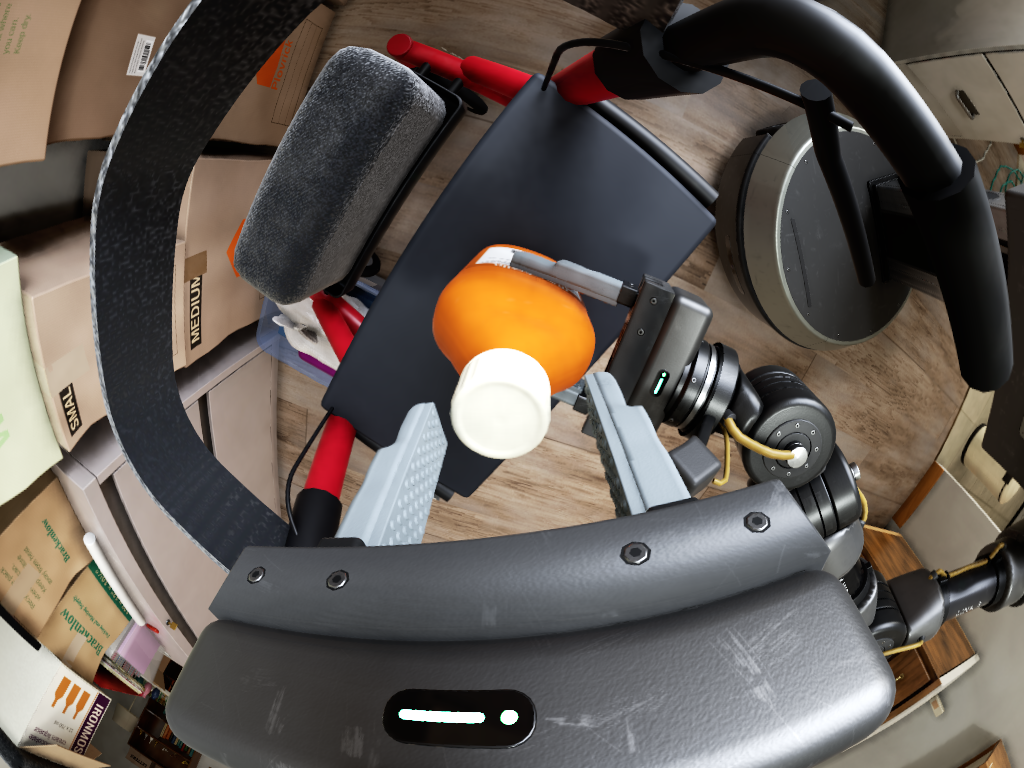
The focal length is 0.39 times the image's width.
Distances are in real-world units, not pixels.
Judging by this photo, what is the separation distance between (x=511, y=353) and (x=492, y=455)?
4.2 centimetres

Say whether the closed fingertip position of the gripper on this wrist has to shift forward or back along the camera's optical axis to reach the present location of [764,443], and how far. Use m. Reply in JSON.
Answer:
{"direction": "forward", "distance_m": 0.065}

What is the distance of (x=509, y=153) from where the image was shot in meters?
0.323

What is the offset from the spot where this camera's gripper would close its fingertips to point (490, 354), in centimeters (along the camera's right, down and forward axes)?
(-0.9, -2.2, 0.7)

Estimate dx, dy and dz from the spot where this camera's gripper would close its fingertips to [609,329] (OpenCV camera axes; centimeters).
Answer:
(9.9, -6.6, 24.2)

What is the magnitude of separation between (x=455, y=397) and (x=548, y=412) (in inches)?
1.39

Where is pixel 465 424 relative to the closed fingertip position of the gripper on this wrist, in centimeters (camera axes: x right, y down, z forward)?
(-1.8, 0.5, 0.0)

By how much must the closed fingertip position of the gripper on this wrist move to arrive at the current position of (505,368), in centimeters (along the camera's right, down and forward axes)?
(-0.3, -1.6, -0.5)

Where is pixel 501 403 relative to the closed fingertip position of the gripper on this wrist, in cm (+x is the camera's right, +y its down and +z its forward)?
(-0.4, -0.3, -0.5)

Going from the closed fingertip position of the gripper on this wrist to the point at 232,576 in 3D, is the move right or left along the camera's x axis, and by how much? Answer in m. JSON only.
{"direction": "left", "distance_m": 0.058}

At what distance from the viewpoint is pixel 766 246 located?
62.2 centimetres

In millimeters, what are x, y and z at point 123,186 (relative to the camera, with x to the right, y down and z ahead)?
(-252, -128, 147)

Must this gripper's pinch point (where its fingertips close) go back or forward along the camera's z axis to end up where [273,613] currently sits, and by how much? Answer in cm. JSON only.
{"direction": "back", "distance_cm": 9.9}

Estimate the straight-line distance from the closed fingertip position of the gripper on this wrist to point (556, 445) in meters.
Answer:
0.998

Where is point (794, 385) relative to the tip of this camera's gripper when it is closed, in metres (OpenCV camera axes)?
(0.188, -0.009, 0.068)

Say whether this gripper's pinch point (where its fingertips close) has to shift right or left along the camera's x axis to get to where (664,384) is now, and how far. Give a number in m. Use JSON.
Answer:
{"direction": "right", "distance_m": 0.095}

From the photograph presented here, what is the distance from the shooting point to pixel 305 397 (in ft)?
3.650

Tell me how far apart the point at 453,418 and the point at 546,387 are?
0.038 meters

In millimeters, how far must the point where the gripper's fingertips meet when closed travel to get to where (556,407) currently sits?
929

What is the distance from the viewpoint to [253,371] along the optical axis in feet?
3.032
